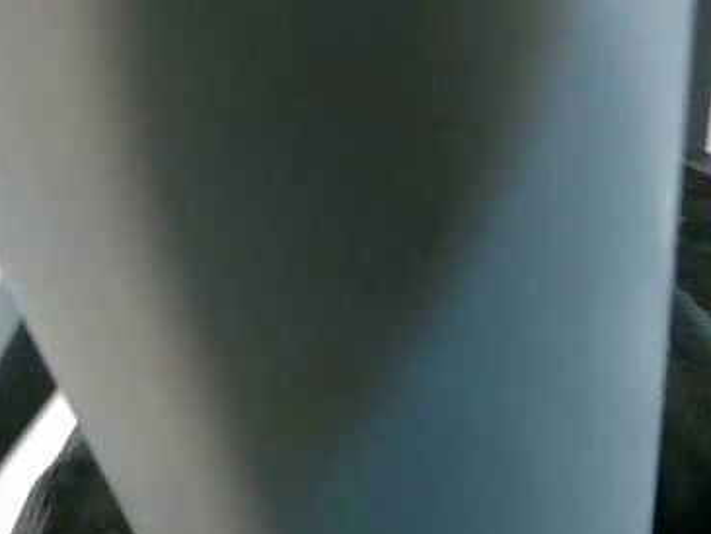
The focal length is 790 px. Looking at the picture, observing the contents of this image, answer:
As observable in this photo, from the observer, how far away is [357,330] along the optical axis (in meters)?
0.05

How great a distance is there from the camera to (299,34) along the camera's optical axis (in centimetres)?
4.2

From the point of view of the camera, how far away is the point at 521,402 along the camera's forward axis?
0.06 meters

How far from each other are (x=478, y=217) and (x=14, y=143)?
0.096 feet

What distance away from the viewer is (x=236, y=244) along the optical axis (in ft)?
0.16

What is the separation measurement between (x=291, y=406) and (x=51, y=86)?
26 millimetres

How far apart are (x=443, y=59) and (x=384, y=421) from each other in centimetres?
2.5

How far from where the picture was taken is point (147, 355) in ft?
0.18

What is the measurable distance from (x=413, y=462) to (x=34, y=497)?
37 millimetres

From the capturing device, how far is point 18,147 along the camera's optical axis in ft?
0.15

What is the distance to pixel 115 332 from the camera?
2.10 inches

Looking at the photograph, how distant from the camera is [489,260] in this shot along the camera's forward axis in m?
0.05

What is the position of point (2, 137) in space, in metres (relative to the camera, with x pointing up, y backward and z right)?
(0.008, -0.047, -0.022)

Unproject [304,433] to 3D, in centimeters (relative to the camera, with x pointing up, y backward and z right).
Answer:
(-1.1, -5.5, -0.4)

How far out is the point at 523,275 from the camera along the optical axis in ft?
0.17

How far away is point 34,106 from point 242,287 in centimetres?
1.7

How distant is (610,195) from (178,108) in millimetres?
29

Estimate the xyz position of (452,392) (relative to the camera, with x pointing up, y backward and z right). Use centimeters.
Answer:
(-0.8, -5.5, 0.7)
